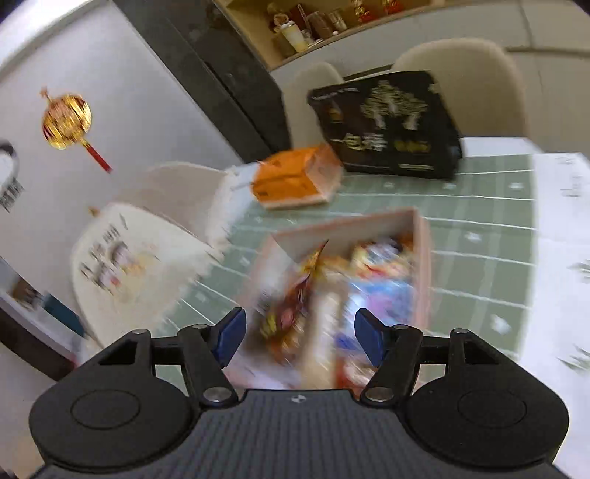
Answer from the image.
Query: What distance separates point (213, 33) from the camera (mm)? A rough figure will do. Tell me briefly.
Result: Somewhere near 1192 millimeters.
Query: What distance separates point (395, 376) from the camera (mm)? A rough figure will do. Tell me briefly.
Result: Somewhere near 62 millimeters.
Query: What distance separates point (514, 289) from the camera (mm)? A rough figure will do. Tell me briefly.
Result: Somewhere near 203 millimeters.
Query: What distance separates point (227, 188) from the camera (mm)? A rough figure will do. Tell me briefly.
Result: Somewhere near 756 millimeters.
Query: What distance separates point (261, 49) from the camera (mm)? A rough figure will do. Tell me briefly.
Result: Somewhere near 1176 millimeters.
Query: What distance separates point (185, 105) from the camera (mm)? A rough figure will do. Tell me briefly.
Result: Somewhere near 1770 millimeters.
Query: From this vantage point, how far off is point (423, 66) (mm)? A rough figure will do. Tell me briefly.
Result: Approximately 529 millimeters.
